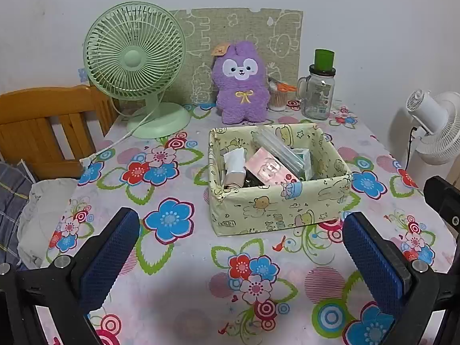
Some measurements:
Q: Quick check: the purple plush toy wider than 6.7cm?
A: yes
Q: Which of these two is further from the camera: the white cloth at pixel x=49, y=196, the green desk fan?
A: white cloth
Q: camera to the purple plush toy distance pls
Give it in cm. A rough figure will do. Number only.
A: 60
